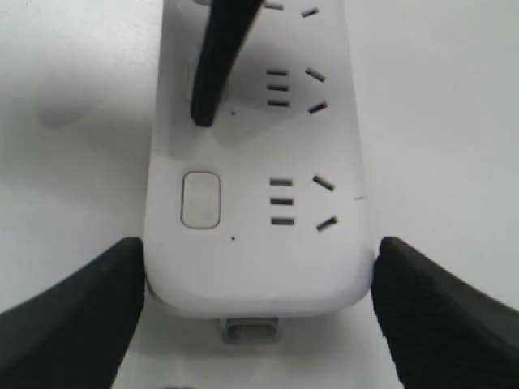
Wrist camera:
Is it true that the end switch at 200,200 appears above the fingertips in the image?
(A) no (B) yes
(B) yes
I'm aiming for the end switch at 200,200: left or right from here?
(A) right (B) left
(B) left
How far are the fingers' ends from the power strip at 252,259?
0.012 m
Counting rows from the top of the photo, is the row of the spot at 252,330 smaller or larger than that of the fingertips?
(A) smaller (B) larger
(B) larger
